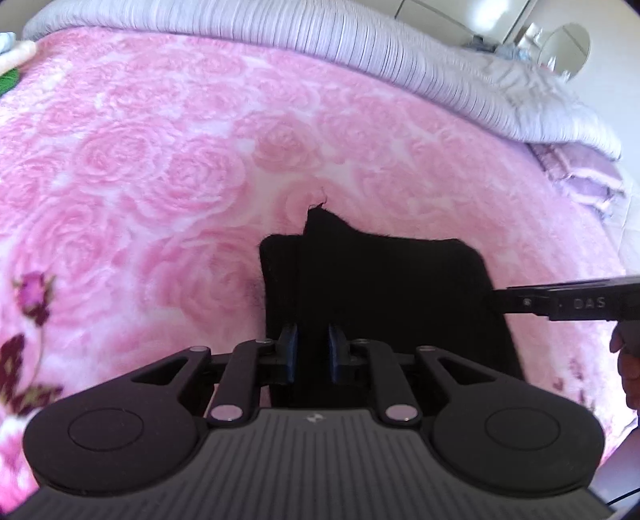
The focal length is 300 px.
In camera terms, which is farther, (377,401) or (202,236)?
(202,236)

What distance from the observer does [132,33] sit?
1.429ft

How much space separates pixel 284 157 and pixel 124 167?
0.587 feet

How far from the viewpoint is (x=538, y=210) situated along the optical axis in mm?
529

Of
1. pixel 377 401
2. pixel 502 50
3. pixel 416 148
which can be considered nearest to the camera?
pixel 377 401

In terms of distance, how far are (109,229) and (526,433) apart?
10.73 inches

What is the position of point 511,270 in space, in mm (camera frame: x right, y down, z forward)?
(285, 21, 360)

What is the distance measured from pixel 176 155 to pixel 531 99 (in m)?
0.993

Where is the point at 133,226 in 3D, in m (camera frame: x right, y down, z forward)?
(-0.149, -0.024, 0.212)

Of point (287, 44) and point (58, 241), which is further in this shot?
point (287, 44)

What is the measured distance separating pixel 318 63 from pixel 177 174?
0.444 metres

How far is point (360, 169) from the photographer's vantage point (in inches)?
14.49

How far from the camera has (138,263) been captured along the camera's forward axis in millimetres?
196

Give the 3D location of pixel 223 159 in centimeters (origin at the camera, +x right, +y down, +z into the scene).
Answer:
(-9.7, -10.2, 29.5)

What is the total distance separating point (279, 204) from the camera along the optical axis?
11.11 inches

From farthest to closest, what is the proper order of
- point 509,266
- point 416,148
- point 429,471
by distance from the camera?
1. point 416,148
2. point 509,266
3. point 429,471

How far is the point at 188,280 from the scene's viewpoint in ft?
0.670

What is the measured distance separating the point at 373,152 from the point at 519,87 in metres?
0.825

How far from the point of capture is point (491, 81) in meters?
0.723

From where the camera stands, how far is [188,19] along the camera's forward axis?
0.445 metres

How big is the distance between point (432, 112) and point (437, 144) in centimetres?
14.7

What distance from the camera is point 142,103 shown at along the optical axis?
0.313 meters

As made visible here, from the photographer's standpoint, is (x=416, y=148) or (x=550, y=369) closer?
(x=550, y=369)
